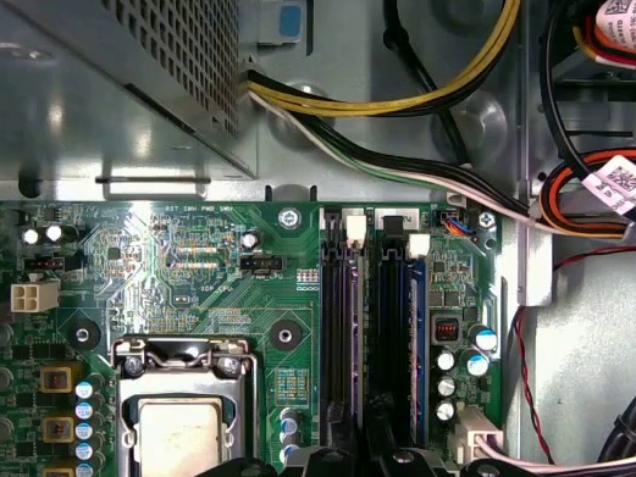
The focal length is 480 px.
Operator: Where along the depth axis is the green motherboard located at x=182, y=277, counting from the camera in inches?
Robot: 7.1 inches.
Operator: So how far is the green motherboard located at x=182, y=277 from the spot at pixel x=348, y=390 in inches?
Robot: 2.9 inches.
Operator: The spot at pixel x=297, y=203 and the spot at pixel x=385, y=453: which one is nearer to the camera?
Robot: The spot at pixel x=385, y=453.
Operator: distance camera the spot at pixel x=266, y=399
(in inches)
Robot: 7.0 inches.
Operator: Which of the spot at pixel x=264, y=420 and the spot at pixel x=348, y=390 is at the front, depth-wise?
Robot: The spot at pixel x=348, y=390.
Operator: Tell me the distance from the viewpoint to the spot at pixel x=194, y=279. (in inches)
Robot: 7.1 inches.
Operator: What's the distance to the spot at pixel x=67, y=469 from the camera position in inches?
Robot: 6.8 inches.
